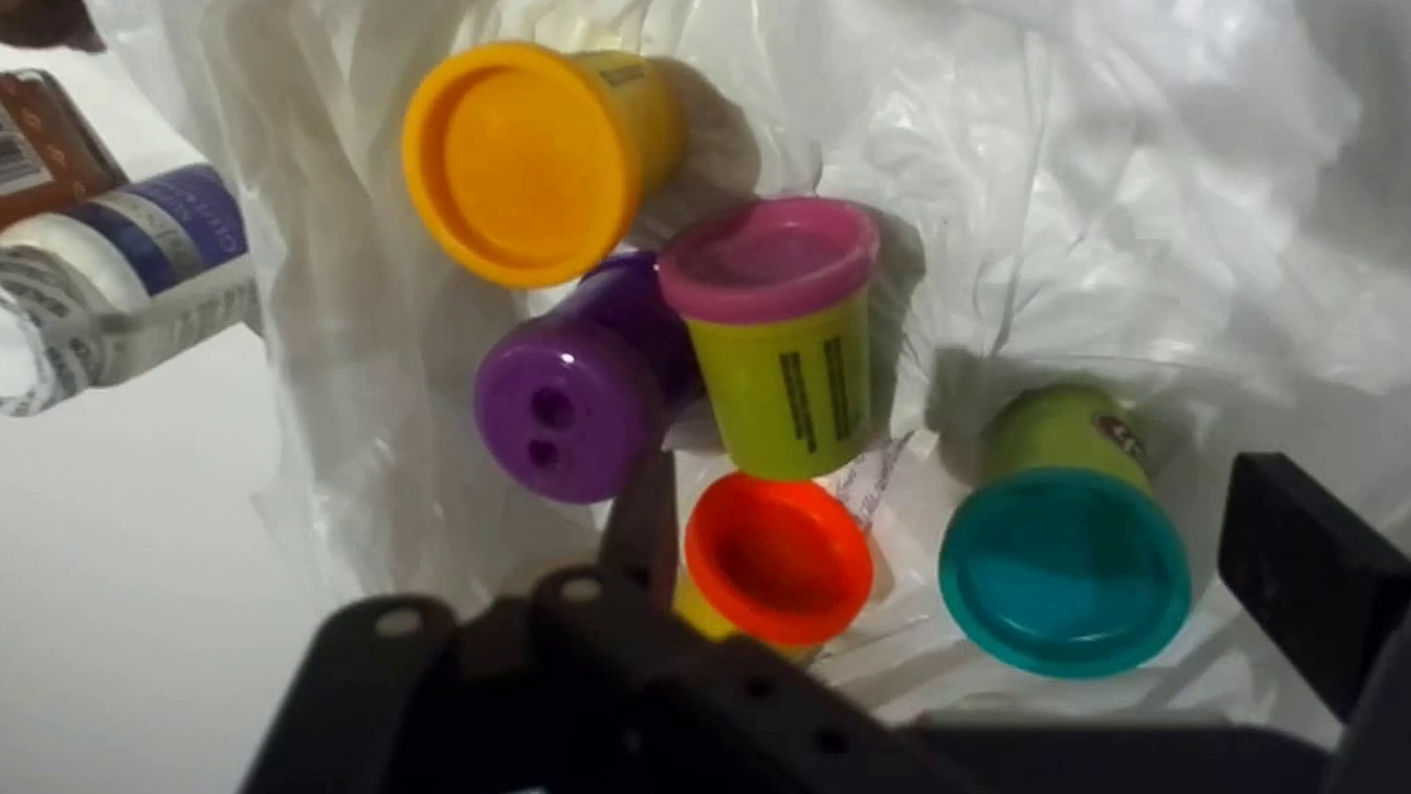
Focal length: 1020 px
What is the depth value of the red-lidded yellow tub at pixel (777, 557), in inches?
10.7
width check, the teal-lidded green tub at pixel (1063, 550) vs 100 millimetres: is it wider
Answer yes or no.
no
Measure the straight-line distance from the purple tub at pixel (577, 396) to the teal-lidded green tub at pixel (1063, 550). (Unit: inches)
4.3
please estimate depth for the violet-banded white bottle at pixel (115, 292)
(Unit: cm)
25.3
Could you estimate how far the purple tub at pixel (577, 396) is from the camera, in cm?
23.0
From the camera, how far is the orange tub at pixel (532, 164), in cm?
21.6
